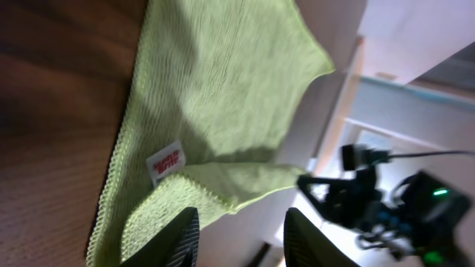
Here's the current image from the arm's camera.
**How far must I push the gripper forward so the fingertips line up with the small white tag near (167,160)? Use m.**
About 0.047 metres.

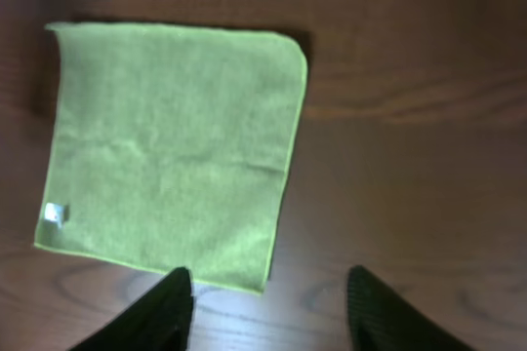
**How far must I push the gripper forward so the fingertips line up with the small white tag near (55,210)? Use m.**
About 0.279 metres.

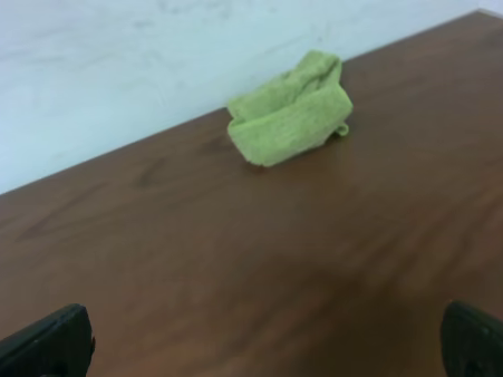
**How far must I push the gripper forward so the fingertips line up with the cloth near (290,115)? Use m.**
About 0.297 metres.

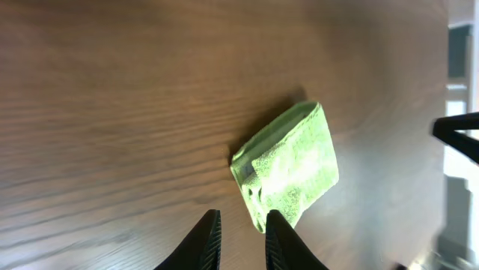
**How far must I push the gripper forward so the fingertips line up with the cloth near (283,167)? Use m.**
About 0.165 metres.

